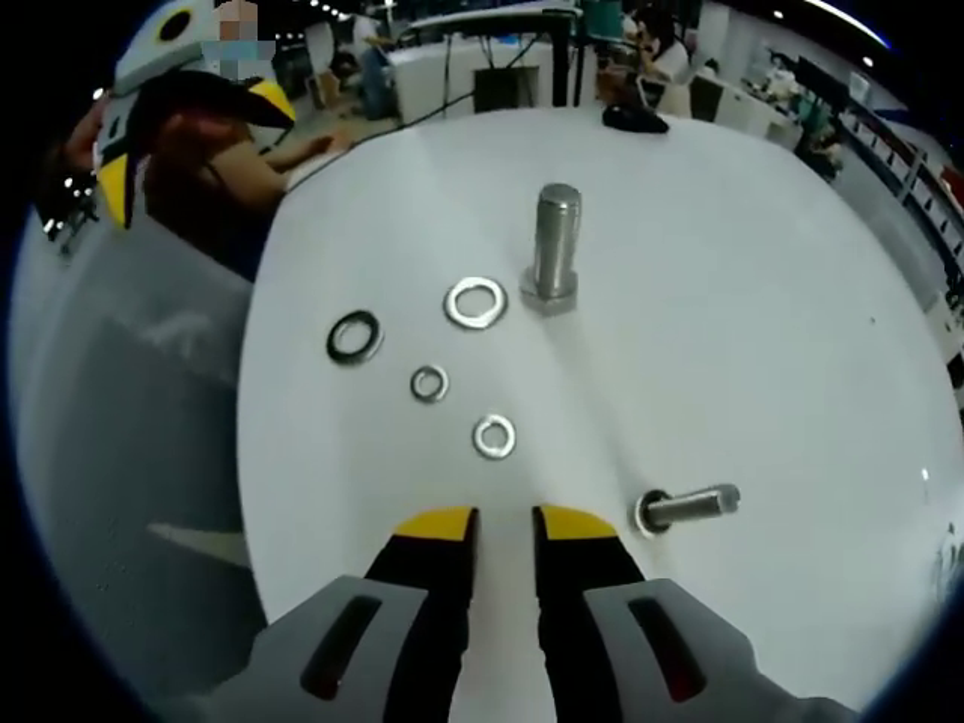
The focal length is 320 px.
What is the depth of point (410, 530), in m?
0.08
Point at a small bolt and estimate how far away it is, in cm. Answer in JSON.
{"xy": [684, 505], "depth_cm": 8.4}
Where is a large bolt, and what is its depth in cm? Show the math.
Location: (556, 241)
Opposite edges: (534, 239), (576, 248)
Apparent span = sqrt((576 - 534)**2 + (248 - 239)**2) = 43 px
True span ~ 1.9 cm
Depth = focal length * true span / apparent span = 320 * 1.9 / 43 = 14.1 cm
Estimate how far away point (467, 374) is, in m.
0.16
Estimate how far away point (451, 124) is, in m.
0.33
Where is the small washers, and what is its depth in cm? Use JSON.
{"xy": [494, 439], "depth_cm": 14.0}
